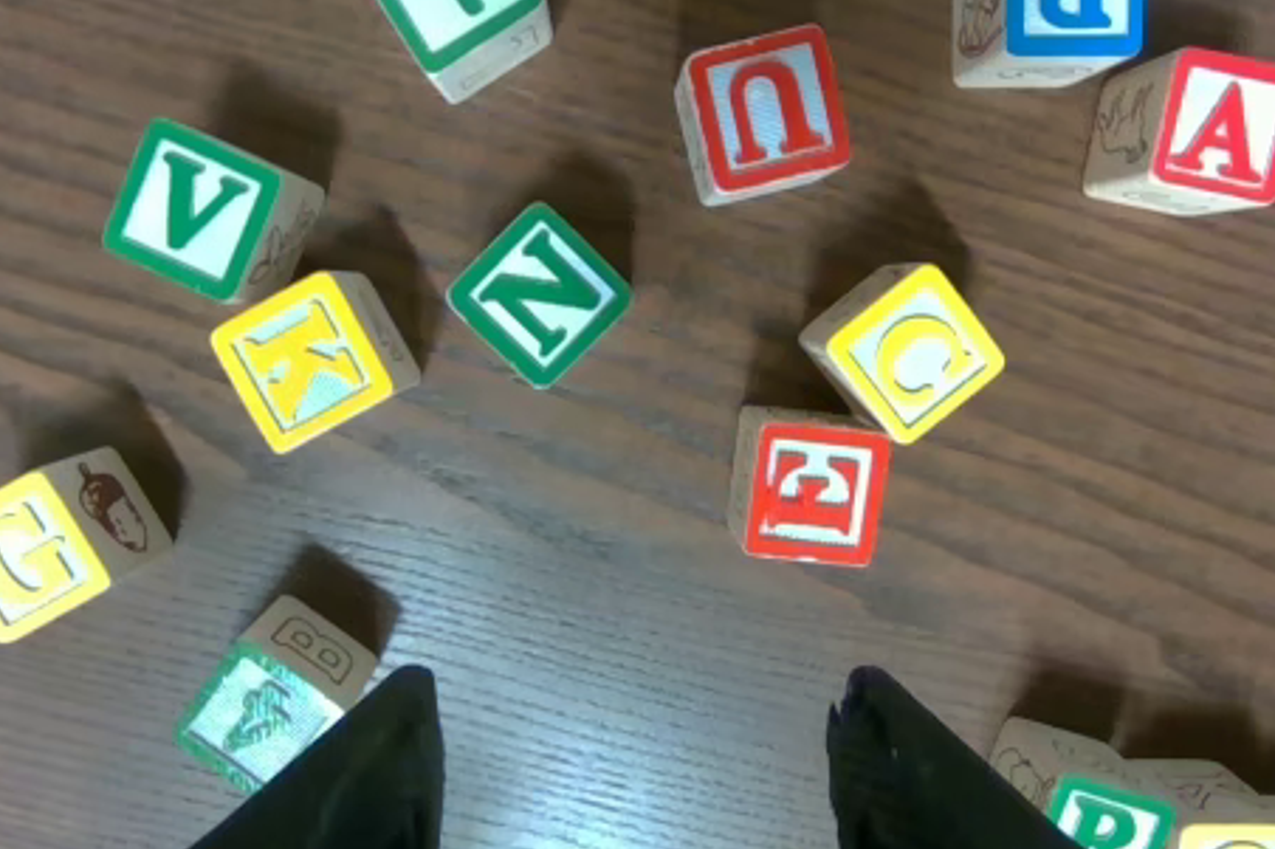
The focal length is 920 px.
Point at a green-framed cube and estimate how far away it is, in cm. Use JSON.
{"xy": [540, 294], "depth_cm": 19.4}
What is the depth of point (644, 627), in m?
0.23
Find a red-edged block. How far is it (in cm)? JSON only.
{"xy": [757, 100], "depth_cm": 19.1}
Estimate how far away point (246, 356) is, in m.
0.19
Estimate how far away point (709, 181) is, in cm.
19.5
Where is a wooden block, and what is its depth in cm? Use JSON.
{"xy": [1197, 122], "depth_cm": 19.4}
